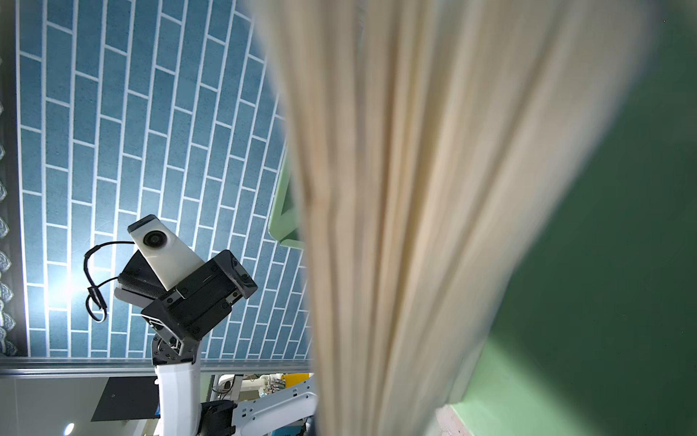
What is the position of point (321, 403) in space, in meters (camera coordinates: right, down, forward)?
(-0.010, 0.047, 0.070)

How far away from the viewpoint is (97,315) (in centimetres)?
62.8

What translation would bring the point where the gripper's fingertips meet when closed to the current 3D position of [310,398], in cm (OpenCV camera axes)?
(-9.2, 28.2, 42.0)

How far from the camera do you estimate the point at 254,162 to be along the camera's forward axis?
0.637 m

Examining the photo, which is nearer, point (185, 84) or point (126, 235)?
point (185, 84)

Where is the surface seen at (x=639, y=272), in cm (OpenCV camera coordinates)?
(8.4, 1.2, 7.2)

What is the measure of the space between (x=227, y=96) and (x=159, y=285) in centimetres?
43.9

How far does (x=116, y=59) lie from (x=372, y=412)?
738 millimetres

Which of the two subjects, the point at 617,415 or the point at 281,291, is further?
the point at 281,291

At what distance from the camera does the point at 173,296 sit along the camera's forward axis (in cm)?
27.5

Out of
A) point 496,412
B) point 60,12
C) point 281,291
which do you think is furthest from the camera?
point 281,291

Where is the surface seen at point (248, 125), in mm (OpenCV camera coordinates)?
(-261, -236, 605)

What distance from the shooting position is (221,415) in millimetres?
476

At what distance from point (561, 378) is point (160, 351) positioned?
1.429ft

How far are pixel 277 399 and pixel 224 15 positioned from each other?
76.9cm

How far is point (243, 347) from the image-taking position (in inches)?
32.07

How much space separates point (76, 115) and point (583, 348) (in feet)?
2.657

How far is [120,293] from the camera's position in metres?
0.314

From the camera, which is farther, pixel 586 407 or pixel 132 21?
pixel 132 21

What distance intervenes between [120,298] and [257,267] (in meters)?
0.420

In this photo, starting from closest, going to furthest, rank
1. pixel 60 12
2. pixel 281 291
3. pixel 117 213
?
pixel 60 12 → pixel 117 213 → pixel 281 291

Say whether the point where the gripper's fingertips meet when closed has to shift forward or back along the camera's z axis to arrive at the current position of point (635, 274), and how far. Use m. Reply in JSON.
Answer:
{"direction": "back", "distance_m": 0.021}

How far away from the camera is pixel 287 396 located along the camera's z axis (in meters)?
0.518

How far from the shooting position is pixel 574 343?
8.3 centimetres

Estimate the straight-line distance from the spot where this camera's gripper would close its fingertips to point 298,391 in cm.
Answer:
52.8

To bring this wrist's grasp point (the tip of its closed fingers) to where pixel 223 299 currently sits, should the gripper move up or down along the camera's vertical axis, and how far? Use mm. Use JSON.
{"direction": "down", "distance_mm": 31}

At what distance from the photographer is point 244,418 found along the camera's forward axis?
485mm
